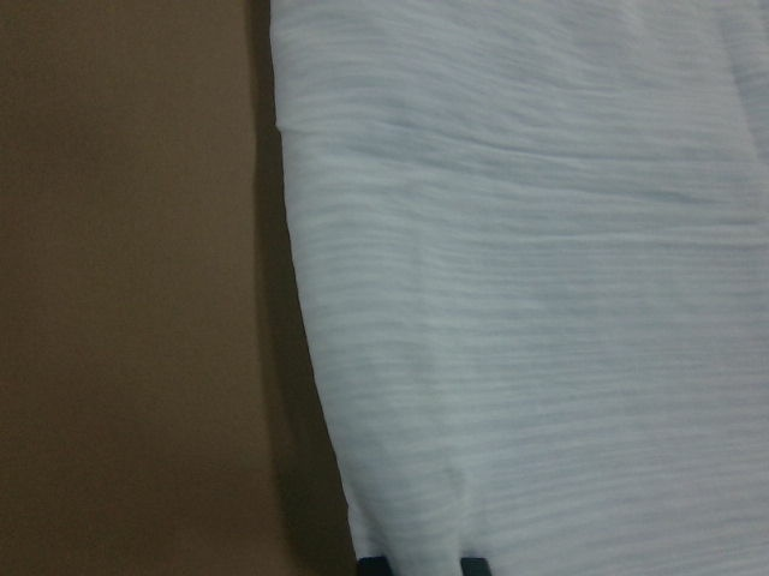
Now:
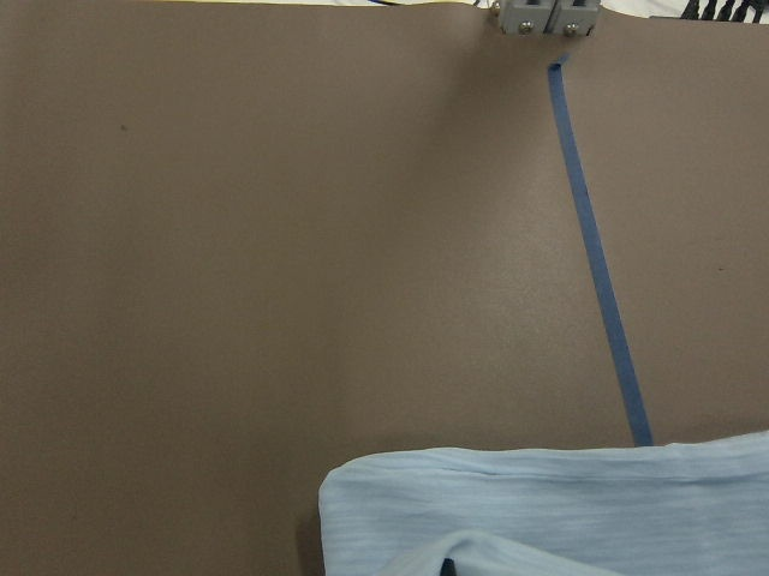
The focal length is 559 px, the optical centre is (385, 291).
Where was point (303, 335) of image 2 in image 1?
out of view
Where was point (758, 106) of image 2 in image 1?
out of view
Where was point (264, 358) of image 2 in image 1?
out of view
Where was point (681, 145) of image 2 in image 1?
out of view
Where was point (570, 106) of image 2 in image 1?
out of view
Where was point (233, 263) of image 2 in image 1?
out of view
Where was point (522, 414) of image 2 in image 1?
out of view
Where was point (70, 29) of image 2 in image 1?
out of view
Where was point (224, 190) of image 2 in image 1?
out of view
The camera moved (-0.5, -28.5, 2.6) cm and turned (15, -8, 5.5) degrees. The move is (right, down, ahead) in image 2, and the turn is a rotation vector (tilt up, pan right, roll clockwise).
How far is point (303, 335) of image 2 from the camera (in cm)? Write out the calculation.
In image 1: out of view, so can't triangulate
Estimated depth: about 28.7 cm
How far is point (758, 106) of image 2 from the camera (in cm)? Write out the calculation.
In image 1: out of view, so can't triangulate
Estimated depth: about 38.5 cm
